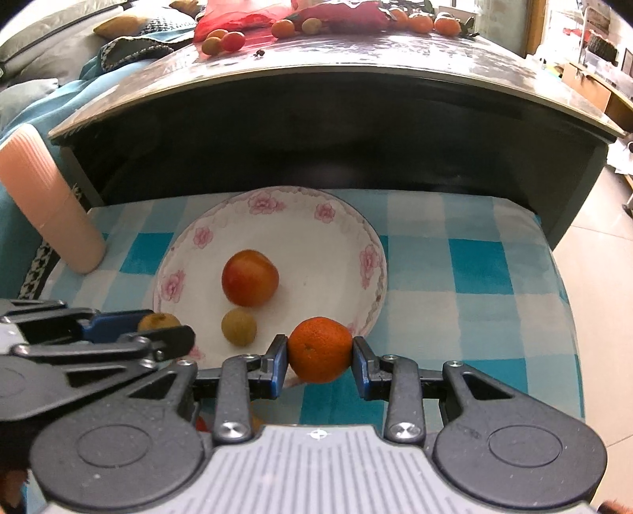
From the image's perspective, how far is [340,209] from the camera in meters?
0.24

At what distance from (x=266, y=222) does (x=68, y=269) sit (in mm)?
274

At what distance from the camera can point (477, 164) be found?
0.754ft

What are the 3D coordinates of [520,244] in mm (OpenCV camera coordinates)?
(195, -30, 233)

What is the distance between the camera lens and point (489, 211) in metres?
0.25

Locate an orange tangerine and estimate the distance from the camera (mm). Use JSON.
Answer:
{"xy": [319, 350], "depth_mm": 127}

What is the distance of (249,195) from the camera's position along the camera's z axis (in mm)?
259

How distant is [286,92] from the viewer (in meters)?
0.20

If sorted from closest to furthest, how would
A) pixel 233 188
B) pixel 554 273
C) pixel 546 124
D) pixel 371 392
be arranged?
pixel 371 392
pixel 546 124
pixel 554 273
pixel 233 188

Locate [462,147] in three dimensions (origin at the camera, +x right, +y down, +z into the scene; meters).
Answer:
(0.128, -0.113, 0.219)

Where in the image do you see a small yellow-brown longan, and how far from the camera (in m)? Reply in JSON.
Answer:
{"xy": [238, 327], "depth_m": 0.195}

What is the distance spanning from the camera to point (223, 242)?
0.845 feet

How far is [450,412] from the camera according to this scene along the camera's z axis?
0.239 feet

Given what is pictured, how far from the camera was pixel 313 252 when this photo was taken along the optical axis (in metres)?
0.24

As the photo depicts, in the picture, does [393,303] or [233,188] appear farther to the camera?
[233,188]

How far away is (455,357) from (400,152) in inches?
6.92

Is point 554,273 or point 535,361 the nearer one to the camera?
point 535,361

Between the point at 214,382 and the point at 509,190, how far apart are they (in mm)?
305

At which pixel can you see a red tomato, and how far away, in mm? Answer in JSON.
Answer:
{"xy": [250, 278], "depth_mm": 200}

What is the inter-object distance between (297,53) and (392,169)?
138 millimetres
